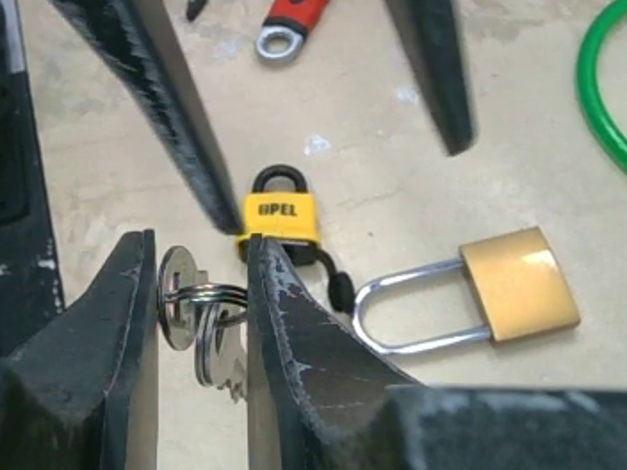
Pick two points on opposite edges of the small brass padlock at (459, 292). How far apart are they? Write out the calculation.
Actual size ≈ 4.7 cm
Opposite edges: (452, 258), (470, 342)
Size in pixels = √((470 - 452)² + (342 - 258)²) = 86 px
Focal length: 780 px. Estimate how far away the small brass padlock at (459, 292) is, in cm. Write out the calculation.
Distance from the camera = focal length × actual size / size in pixels = 780 × 4.7 / 86 = 42.6 cm
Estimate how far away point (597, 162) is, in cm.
45.6
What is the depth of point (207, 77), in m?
0.553
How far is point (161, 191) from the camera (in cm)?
50.5
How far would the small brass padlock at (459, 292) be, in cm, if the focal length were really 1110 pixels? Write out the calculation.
Distance from the camera = focal length × actual size / size in pixels = 1110 × 4.7 / 86 = 60.7 cm
